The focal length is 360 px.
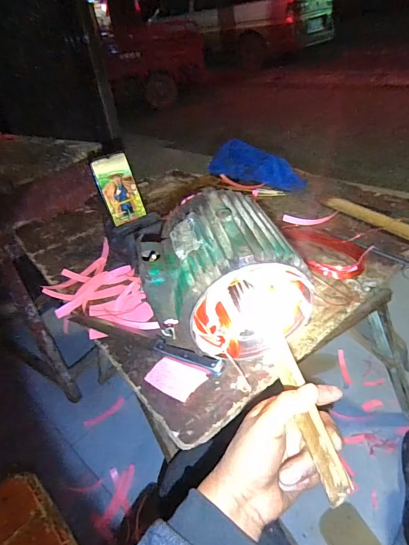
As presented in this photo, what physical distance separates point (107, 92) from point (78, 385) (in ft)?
3.50

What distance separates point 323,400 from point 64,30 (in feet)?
4.53

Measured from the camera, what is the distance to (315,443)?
0.34 m

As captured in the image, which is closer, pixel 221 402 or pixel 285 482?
pixel 285 482

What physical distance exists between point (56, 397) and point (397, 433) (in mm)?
1055

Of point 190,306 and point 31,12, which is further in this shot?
point 31,12

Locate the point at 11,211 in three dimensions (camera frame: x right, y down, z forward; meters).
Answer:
(-0.483, -0.153, 0.915)

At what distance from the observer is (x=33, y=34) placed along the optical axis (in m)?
1.20

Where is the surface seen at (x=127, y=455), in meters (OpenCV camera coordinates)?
(-0.224, 0.534, 1.065)

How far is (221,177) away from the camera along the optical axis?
1022 mm

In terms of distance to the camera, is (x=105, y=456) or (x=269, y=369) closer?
(x=269, y=369)

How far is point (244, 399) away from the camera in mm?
482

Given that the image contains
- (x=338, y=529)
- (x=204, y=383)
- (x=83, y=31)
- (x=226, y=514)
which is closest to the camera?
(x=226, y=514)

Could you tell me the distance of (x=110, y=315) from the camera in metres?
0.62

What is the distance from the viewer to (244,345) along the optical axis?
53.6 centimetres

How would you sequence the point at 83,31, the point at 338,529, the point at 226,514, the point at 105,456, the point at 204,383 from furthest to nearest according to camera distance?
the point at 83,31 > the point at 105,456 > the point at 338,529 > the point at 204,383 > the point at 226,514

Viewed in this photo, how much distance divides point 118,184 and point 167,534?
1.952ft

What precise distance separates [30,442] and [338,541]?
0.93 meters

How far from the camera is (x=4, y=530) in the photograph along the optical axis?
52.9 cm

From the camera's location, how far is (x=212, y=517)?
0.32m

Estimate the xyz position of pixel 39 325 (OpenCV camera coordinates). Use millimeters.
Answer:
(-473, 152, 1043)

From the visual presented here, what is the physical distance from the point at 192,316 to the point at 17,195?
2.264 ft

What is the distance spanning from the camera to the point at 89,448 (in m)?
1.10
